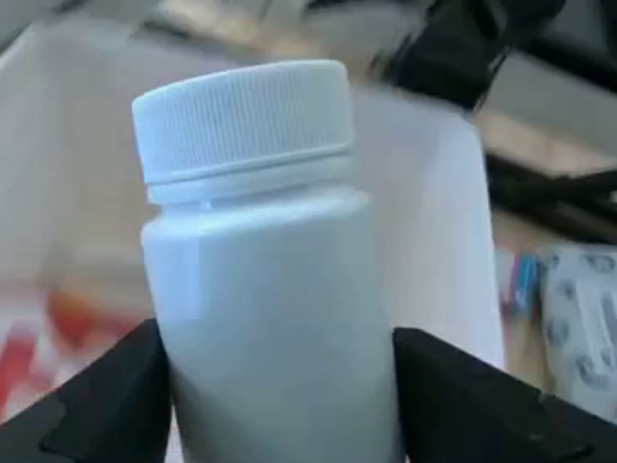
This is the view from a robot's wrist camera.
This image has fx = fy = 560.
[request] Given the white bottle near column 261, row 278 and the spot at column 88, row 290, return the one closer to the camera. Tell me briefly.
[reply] That's the white bottle near column 261, row 278.
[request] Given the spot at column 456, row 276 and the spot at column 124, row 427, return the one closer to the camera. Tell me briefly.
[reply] That's the spot at column 124, row 427.
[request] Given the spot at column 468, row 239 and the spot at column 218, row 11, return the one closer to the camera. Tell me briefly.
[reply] That's the spot at column 468, row 239.
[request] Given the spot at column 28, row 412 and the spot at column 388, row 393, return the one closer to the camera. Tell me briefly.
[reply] That's the spot at column 28, row 412.
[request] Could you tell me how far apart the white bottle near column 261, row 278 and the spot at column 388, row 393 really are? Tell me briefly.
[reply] My estimate is 1.2 in.
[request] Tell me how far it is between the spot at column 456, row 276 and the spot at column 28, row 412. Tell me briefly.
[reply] That's roughly 10.8 in.
